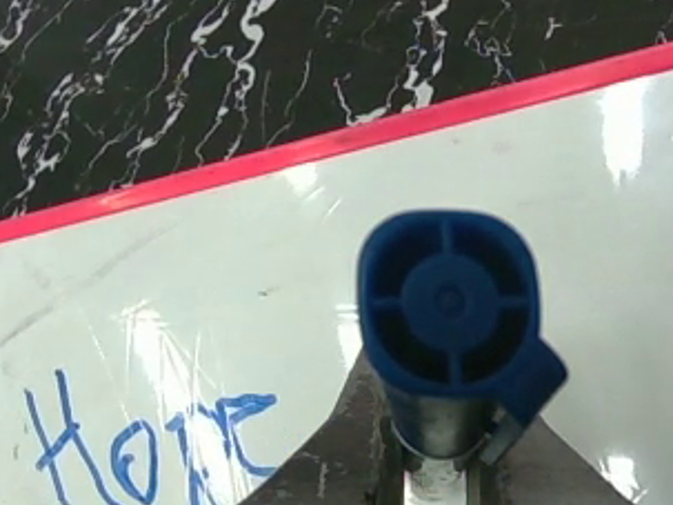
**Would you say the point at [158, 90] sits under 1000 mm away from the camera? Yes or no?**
Yes

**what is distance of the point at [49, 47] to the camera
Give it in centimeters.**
~71.2 cm

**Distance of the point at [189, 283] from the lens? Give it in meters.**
~0.244 m

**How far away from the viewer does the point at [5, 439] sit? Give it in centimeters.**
~26.7 cm

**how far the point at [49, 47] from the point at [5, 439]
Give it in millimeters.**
~510 mm

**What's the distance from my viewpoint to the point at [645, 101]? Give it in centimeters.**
~19.5 cm

